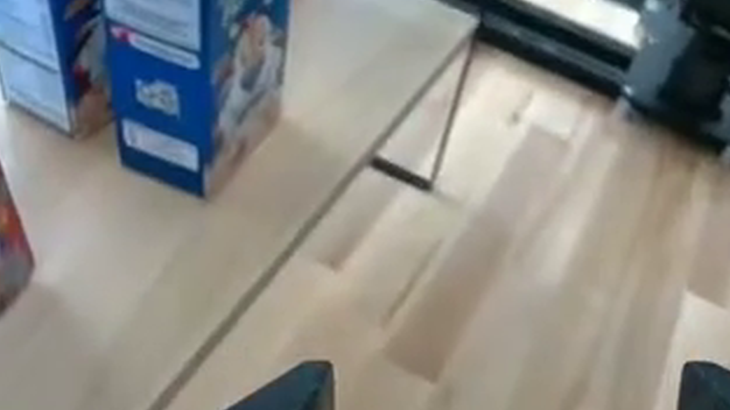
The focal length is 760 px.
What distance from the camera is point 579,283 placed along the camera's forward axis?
0.533 m

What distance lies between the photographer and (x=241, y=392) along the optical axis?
0.434 meters

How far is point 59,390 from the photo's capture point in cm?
26.0

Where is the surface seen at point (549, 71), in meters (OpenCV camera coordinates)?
(0.179, -0.128, 0.724)

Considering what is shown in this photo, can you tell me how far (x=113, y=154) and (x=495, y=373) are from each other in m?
0.261

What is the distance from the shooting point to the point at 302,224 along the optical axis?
33.1 cm

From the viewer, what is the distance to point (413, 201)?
0.568 metres

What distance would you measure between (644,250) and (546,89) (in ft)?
0.661

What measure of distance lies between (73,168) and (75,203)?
21 millimetres

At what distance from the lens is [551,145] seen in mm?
642

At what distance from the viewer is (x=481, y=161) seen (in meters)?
0.612

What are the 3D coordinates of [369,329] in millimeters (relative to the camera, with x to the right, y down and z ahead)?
(4, 79, 477)

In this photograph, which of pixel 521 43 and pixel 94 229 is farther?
pixel 521 43

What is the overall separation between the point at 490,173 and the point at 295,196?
0.968ft

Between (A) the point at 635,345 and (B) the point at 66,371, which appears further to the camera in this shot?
(A) the point at 635,345

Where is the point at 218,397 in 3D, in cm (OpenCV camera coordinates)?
(-8.2, 10.9, 43.0)

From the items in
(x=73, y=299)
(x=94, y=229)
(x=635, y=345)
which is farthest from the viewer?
(x=635, y=345)

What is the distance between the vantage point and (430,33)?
0.455 metres

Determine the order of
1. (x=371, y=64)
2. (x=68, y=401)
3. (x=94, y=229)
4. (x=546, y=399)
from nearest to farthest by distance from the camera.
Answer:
(x=68, y=401), (x=94, y=229), (x=371, y=64), (x=546, y=399)

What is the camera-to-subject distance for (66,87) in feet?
1.062

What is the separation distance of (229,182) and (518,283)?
0.257 metres

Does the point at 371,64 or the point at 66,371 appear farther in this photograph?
the point at 371,64

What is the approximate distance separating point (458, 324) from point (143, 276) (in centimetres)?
24.6
